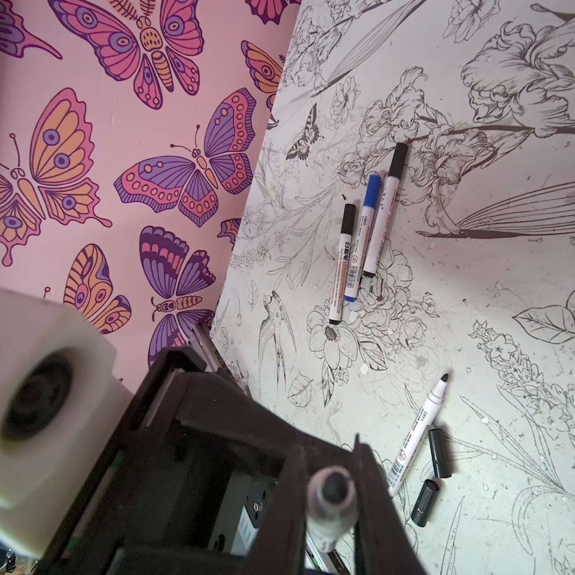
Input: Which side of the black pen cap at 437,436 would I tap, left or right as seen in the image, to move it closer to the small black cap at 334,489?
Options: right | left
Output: right
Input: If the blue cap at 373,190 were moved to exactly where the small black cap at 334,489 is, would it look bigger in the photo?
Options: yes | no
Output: yes
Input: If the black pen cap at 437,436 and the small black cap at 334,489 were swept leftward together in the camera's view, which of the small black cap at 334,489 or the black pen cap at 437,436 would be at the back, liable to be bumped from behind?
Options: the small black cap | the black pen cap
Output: the black pen cap
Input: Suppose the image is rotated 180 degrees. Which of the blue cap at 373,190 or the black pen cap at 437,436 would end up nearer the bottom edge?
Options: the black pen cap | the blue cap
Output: the blue cap
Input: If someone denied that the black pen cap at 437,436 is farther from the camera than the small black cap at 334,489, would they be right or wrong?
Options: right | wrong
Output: wrong
